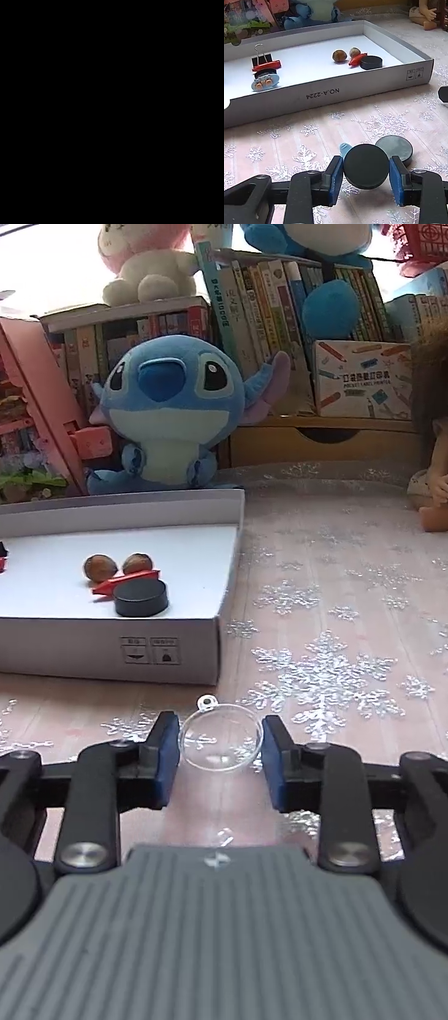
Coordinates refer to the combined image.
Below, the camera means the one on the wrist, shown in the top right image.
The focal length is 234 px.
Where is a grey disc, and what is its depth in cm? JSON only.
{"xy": [395, 149], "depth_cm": 19.5}
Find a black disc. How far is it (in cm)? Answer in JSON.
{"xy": [367, 166], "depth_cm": 14.9}
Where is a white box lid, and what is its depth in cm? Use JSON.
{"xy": [317, 95], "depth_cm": 24.7}
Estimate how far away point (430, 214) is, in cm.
6.8
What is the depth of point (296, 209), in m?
0.071
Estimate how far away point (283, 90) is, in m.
0.227
